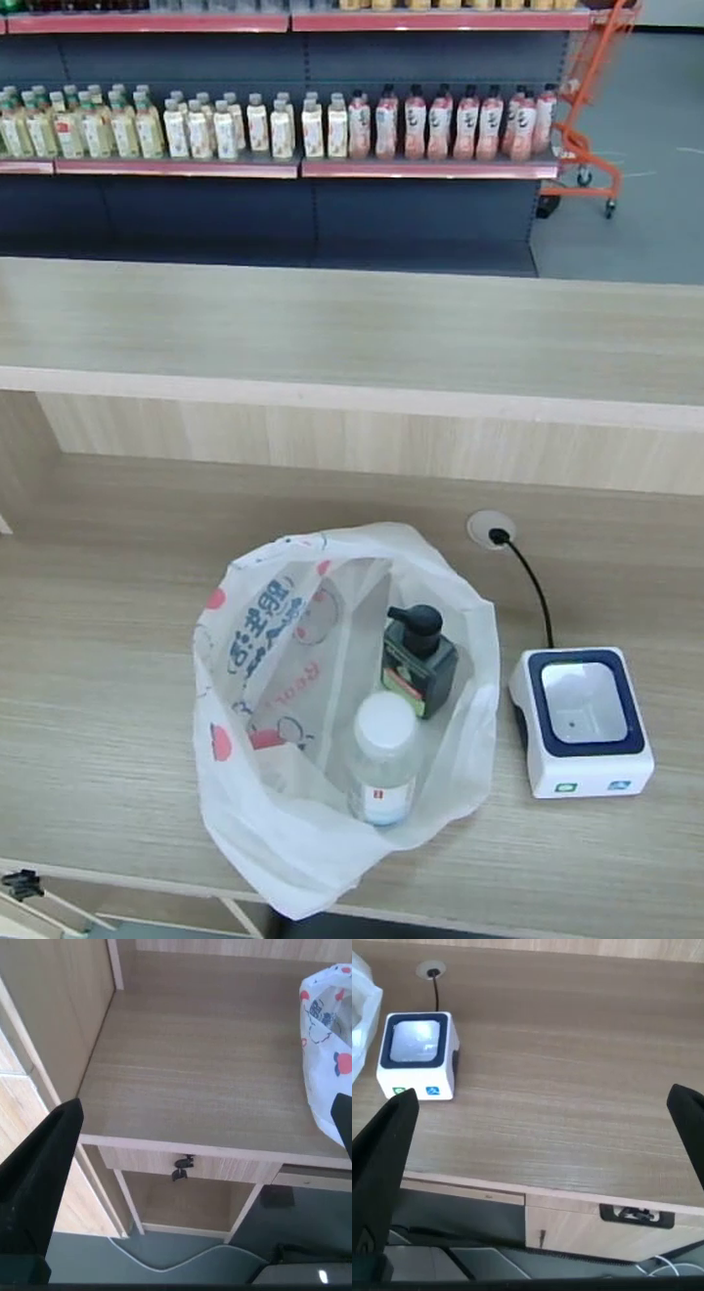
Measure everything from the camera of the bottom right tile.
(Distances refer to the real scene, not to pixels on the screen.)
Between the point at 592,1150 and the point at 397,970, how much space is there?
50.3cm

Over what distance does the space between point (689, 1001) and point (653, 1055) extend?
0.156 meters

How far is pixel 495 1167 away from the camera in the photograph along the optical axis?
41.2 centimetres

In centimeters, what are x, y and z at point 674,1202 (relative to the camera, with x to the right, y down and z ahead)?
(18.0, 10.8, 39.9)

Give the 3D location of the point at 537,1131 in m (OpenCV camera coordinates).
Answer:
(0.013, 0.022, 0.440)

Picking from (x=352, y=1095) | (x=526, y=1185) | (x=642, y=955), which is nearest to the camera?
(x=526, y=1185)

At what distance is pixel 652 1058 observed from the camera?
1.681 ft

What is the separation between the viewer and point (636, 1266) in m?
1.028

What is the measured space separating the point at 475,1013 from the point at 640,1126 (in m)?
0.327

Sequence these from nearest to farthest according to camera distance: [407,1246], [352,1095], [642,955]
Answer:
[352,1095] → [642,955] → [407,1246]

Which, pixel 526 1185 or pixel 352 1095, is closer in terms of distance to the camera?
pixel 526 1185

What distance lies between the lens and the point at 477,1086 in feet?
1.556

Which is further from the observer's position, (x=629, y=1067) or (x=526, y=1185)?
(x=629, y=1067)

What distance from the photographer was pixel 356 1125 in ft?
1.432

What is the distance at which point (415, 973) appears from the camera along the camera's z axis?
604mm

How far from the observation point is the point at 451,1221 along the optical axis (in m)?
1.049

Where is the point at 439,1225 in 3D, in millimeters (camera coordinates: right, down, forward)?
(-290, 364, 1040)

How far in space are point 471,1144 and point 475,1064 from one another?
5.36 inches

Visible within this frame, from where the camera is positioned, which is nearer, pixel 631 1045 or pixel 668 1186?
pixel 668 1186

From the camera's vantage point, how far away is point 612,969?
616 millimetres

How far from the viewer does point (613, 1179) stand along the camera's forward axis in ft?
1.347

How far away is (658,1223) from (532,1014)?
0.384 meters

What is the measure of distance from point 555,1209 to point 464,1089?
0.829 feet
